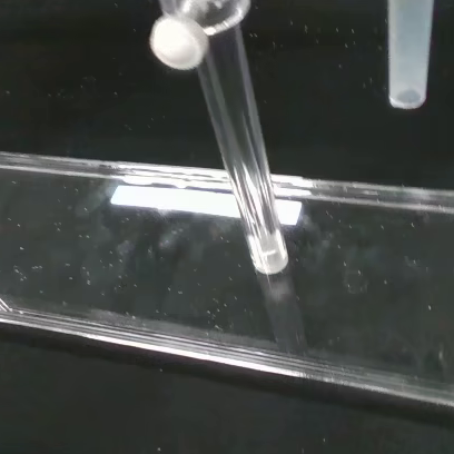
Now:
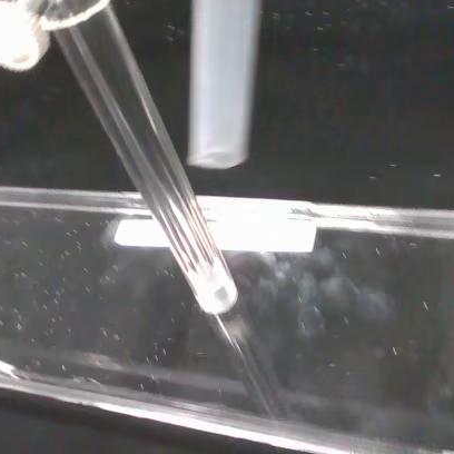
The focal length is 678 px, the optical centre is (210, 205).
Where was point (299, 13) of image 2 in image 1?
[328, 29]
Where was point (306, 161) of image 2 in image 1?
[324, 174]
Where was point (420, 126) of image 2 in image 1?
[431, 151]
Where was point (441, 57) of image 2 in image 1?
out of view
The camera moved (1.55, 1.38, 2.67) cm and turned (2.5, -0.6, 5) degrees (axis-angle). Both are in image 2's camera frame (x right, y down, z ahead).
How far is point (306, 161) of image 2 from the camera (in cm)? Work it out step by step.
Match in image 1: (324, 174)
Lens distortion: small
Corrected for the turn = (324, 174) rotated by (-2.5, 0.6, -5) degrees = (329, 193)
Disparity in y = 193 - 161 = 32 px
Pixels from centre = 193 - 205 = -12 px
Depth = (focal length * move down - pixels from centre * move ahead) / disparity = (678 * 1.38 - (-12) * 2.67) / 32 = (935.64 - (-32.04)) / 32 = 967.68 / 32 = 30.2 cm
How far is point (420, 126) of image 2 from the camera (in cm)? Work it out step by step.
Match in image 1: (431, 151)
Lens distortion: small
Corrected for the turn = (431, 151) rotated by (-2.5, 0.6, -5) degrees = (434, 161)
Disparity in y = 161 - 126 = 35 px
Pixels from centre = 161 - 205 = -44 px
Depth = (focal length * move down - pixels from centre * move ahead) / disparity = (678 * 1.38 - (-44) * 2.67) / 35 = (935.64 - (-117.48)) / 35 = 1053.12 / 35 = 30.1 cm
